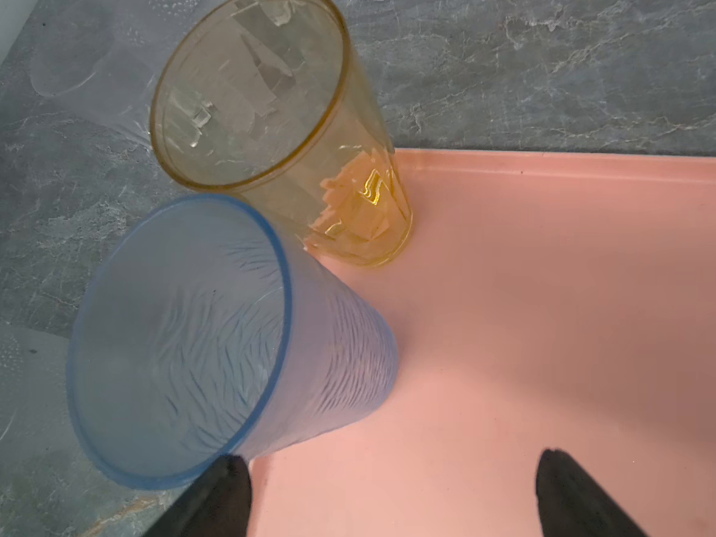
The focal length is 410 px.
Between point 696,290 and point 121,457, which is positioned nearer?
point 121,457

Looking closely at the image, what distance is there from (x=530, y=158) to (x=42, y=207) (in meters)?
0.438

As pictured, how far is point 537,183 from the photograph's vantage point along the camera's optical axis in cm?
23.8

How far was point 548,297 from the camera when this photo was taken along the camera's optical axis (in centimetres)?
22.2

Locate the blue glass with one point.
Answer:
(199, 339)

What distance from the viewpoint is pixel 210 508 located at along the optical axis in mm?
82

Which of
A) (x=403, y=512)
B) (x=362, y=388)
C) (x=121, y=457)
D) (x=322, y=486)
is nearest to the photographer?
(x=121, y=457)

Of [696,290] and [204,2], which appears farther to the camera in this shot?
[204,2]

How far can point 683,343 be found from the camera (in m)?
0.193

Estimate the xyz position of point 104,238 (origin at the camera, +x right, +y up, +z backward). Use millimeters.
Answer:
(-215, 26, -370)

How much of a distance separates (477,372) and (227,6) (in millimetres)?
204

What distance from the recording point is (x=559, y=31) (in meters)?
0.259

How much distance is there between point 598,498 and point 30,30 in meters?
0.694

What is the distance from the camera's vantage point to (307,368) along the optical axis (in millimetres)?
127

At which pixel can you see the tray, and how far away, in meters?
(704, 320), 0.192 meters

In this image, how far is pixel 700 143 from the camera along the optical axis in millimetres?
212

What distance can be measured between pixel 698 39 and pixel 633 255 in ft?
0.454

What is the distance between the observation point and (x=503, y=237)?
239 millimetres

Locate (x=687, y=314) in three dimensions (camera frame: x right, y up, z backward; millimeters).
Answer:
(166, -21, -195)
